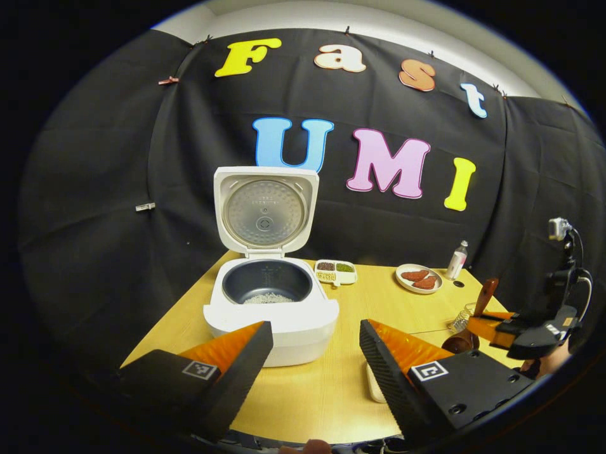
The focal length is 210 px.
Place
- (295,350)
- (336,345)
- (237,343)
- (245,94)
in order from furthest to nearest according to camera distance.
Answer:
(245,94), (336,345), (295,350), (237,343)

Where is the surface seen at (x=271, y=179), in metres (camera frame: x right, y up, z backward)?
(-0.068, 0.118, -0.425)

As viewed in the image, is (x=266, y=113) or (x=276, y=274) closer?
(x=276, y=274)

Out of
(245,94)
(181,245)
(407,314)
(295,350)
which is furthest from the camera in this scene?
(181,245)

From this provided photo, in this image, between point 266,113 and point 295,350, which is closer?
point 295,350

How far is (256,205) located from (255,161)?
40.1 centimetres

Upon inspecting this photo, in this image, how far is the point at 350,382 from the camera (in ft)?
0.906

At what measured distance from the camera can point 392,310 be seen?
516 mm

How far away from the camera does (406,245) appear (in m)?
0.844

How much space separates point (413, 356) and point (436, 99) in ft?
3.496

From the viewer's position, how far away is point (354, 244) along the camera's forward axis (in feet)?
2.849

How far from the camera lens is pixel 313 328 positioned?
26.5 cm

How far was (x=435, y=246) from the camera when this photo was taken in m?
0.825

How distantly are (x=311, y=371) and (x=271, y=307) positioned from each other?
20.0cm

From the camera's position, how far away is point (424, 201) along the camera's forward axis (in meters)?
0.769

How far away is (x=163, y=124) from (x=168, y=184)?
1.110 ft

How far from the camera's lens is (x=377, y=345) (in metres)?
0.097

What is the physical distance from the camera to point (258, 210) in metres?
0.468

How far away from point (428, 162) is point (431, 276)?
553 millimetres

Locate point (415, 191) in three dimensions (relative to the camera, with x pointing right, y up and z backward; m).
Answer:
(0.487, 0.177, -0.770)

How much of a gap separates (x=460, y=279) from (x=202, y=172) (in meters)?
1.264

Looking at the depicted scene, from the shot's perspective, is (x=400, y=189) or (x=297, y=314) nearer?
(x=297, y=314)

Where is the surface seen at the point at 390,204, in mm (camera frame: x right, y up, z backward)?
(371, 111, -801)
